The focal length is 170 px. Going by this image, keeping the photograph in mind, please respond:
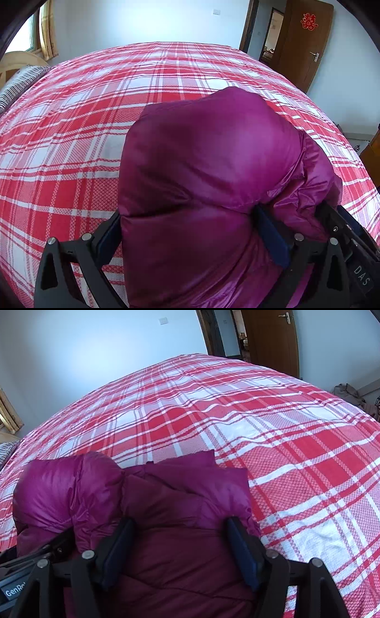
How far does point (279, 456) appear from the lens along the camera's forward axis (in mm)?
158

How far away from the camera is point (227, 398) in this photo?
11.28 inches

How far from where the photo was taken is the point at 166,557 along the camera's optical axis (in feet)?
0.291

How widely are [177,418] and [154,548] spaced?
0.221 metres

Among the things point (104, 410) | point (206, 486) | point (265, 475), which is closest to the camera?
point (206, 486)

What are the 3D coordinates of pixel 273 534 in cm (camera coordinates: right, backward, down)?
(6.3, -10.8, 5.1)

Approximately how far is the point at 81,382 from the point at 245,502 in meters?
2.251

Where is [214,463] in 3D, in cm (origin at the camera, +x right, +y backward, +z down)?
(2.3, -16.3, -0.1)

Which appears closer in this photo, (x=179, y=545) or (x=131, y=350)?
(x=179, y=545)

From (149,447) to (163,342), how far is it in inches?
80.11

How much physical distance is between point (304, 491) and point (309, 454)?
0.166 ft

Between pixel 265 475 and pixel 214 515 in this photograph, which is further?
pixel 265 475

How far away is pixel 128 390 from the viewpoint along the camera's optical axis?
56.1cm

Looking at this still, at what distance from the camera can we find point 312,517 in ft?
0.344

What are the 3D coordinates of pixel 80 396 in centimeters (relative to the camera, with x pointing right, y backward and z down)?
(-133.5, -167.8, -88.3)

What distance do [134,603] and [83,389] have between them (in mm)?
2267

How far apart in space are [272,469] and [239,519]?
76mm

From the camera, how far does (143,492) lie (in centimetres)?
11.3

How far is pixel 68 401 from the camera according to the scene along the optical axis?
165.1cm

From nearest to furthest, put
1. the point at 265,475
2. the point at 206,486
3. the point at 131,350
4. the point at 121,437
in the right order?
the point at 206,486
the point at 265,475
the point at 121,437
the point at 131,350

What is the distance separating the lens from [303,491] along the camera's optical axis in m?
0.123

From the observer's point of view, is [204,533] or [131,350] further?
[131,350]

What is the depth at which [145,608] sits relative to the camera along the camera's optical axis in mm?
64
